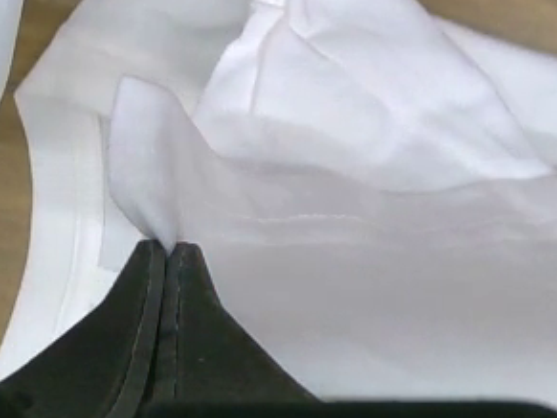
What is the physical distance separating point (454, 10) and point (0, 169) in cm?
17.6

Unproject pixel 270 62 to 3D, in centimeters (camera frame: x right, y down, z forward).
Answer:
(-0.3, -4.9, 25.1)

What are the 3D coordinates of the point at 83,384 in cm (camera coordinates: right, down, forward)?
(-2.1, 1.9, 7.9)

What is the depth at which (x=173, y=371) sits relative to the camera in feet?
0.278

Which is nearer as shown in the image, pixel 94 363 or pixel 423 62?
pixel 94 363

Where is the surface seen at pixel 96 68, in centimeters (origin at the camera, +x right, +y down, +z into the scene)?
(-6.5, -5.1, 26.3)

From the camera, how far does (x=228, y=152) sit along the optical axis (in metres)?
0.260

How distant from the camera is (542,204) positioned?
0.894ft

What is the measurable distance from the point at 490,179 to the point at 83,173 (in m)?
0.147

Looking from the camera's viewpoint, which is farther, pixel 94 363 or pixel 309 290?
pixel 309 290

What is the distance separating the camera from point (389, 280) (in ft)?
0.849

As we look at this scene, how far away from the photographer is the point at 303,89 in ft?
0.835

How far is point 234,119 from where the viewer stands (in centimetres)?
25.6

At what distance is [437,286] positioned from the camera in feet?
0.855

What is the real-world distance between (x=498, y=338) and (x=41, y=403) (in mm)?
205

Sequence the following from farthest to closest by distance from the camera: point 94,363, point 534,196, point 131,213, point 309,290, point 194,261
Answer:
1. point 534,196
2. point 309,290
3. point 131,213
4. point 194,261
5. point 94,363

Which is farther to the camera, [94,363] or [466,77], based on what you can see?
[466,77]

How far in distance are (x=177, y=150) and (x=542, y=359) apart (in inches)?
5.65

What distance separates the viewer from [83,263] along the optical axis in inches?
11.20

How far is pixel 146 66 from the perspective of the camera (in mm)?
263

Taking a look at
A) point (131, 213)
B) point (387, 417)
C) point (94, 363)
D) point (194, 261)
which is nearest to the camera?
point (387, 417)

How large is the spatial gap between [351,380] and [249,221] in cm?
6.1

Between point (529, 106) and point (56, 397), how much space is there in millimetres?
230
